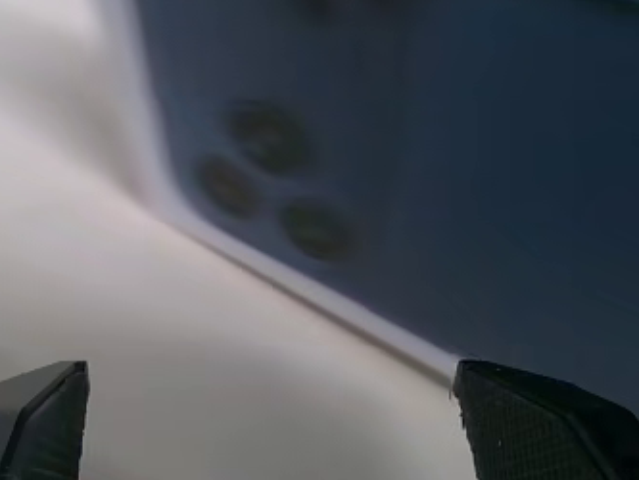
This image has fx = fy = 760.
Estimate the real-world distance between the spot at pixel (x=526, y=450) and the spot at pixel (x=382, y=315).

roughly 6.3 cm

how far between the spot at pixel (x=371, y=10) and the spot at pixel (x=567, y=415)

roughly 5.4 cm

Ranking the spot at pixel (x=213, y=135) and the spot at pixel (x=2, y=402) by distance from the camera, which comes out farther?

the spot at pixel (x=213, y=135)

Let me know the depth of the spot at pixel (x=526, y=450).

roughly 8.5 cm

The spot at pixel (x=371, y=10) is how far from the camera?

roughly 9.9 cm

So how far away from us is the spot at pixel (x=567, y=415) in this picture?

roughly 7.9 cm

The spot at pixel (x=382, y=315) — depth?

roughly 14.6 cm

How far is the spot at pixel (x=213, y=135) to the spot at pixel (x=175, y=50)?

roughly 1.7 cm

